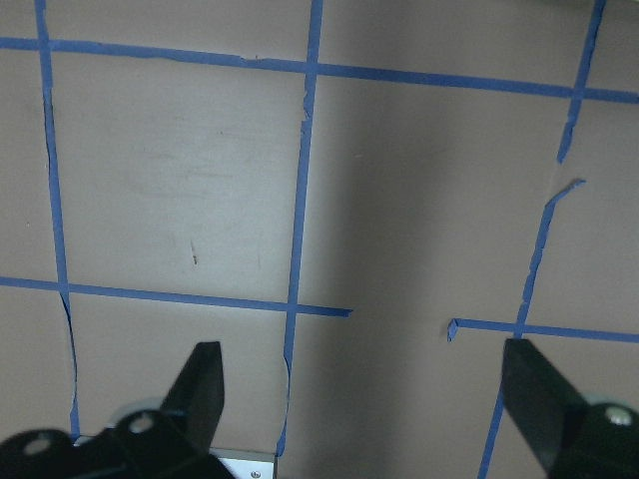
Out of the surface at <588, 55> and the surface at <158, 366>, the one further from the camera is the surface at <158, 366>.
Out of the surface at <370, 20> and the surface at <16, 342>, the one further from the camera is the surface at <16, 342>.
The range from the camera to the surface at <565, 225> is 0.454 m.
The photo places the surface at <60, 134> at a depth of 0.433 m.
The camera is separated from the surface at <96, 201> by 0.452 m.
